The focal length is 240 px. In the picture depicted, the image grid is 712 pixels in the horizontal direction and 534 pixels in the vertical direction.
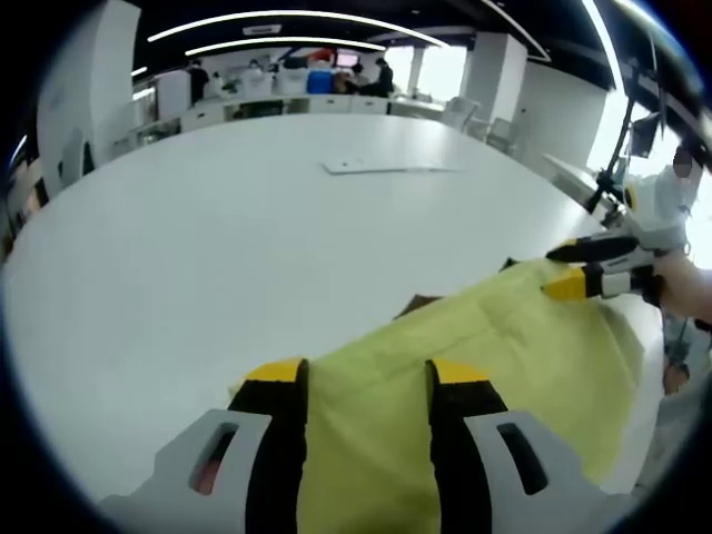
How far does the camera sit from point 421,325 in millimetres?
147

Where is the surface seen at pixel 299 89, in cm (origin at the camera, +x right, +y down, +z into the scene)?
(-61.3, -160.5, 170.9)

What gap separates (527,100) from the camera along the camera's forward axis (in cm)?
311.3

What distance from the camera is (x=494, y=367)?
12.3 centimetres

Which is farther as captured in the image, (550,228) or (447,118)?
(447,118)

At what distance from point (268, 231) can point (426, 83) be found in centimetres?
723.4

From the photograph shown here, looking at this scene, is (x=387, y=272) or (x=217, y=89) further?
(x=217, y=89)

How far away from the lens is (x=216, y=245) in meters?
0.186

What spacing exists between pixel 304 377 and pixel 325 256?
0.113 metres

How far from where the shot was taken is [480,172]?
0.446 m

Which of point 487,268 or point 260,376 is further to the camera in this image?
point 487,268

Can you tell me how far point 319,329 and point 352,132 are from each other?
53.9cm

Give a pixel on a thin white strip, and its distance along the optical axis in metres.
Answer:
(389, 167), 0.363 metres

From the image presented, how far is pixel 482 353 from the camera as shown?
0.432 ft

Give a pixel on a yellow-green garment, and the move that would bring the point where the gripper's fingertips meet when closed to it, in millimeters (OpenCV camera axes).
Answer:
(501, 356), offset (92, 12, 5)

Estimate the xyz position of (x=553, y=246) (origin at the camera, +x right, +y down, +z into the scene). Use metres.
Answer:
(0.279, -0.023, 0.269)

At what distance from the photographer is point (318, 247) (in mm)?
200

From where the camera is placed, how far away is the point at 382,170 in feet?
1.159

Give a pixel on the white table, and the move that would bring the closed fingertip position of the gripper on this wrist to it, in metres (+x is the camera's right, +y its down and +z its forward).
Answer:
(223, 245), offset (-0.127, -0.066, 0.063)

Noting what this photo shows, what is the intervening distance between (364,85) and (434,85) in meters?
4.564
